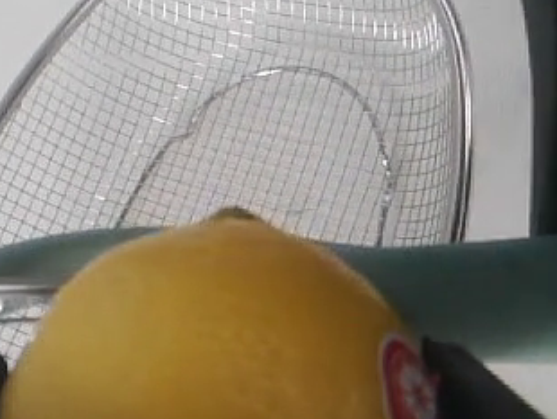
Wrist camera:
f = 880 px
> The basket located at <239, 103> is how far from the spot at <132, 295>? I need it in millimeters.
326 millimeters
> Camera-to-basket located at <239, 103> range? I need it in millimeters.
416 millimeters
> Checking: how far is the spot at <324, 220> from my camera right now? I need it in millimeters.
383 millimeters
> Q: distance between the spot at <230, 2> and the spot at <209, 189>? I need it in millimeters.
86 millimeters
